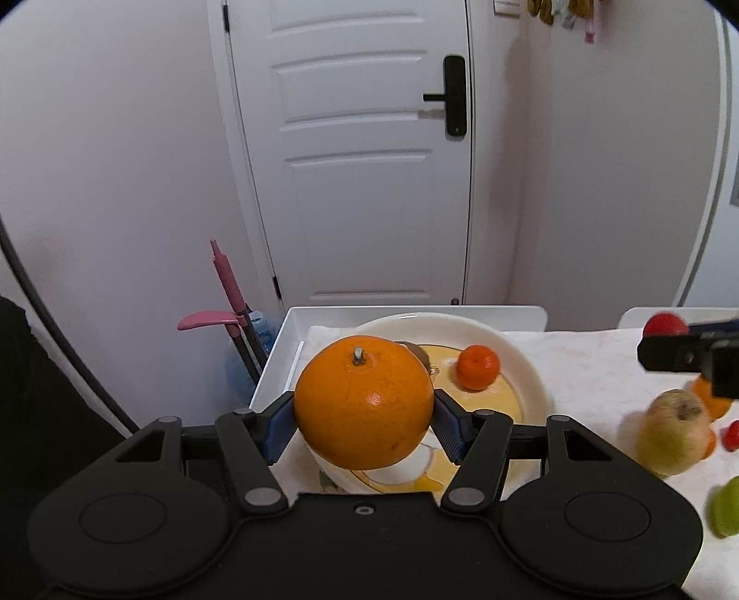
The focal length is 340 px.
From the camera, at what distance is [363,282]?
1338 millimetres

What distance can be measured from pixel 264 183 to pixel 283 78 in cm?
37.9

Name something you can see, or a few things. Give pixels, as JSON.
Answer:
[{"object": "yellowish apple", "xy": [673, 432]}]

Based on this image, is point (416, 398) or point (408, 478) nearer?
point (416, 398)

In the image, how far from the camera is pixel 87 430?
377mm

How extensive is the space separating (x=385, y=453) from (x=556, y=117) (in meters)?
0.956

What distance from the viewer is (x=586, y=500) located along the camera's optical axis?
0.051 metres

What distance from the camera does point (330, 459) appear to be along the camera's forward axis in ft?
0.409

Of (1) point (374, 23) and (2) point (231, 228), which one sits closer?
(1) point (374, 23)

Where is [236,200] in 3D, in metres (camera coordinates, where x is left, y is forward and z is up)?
(0.454, 1.113, 0.422)

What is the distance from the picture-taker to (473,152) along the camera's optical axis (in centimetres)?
97.9

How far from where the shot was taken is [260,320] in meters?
0.843

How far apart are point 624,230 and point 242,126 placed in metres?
1.122

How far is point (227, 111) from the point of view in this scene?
3.035 ft

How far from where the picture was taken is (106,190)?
0.515 metres

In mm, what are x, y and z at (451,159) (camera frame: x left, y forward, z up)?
(-281, 1003, 519)

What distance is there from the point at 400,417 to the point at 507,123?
43.86 inches

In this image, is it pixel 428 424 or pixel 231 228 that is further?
pixel 231 228
